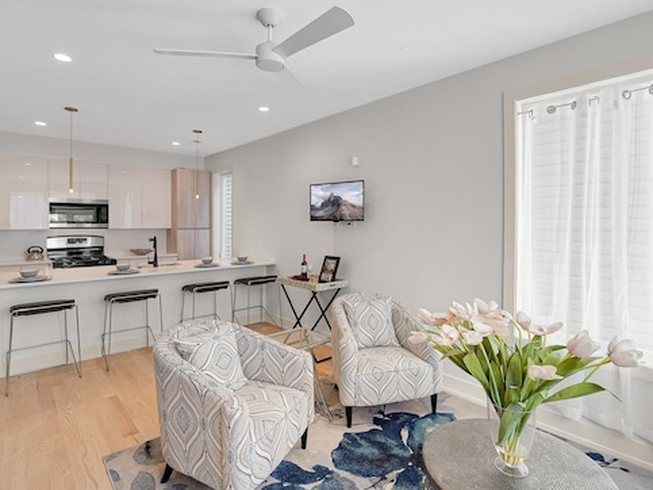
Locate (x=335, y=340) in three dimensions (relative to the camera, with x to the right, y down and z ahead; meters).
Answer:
(0.08, 0.74, 2.85)

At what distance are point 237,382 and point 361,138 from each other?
9.04 ft

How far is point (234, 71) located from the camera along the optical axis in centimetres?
307

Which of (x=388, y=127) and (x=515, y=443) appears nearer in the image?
(x=515, y=443)

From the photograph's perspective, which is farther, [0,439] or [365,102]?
[365,102]

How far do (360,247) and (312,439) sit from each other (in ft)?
6.71

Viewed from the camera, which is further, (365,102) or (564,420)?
(365,102)

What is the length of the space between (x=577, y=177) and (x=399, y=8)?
1.65 m

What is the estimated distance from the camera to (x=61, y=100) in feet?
12.6

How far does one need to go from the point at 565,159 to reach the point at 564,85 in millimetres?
498

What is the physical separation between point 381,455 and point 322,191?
9.17 ft

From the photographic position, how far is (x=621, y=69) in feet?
7.31

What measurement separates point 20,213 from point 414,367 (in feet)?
18.8

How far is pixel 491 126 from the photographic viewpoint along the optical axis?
113 inches

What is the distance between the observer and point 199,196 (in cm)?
666

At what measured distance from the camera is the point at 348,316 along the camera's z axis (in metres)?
3.10

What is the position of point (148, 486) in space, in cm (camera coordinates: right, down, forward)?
(-100, 136, 213)

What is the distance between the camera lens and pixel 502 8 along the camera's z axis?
2136 millimetres

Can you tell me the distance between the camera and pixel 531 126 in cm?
270

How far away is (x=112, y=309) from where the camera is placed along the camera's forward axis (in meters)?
4.24

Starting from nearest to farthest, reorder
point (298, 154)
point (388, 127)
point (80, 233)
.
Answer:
point (388, 127) → point (298, 154) → point (80, 233)

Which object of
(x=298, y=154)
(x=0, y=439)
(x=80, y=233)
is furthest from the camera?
(x=80, y=233)

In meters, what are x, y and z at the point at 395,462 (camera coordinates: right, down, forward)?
(0.43, 1.35, 2.30)
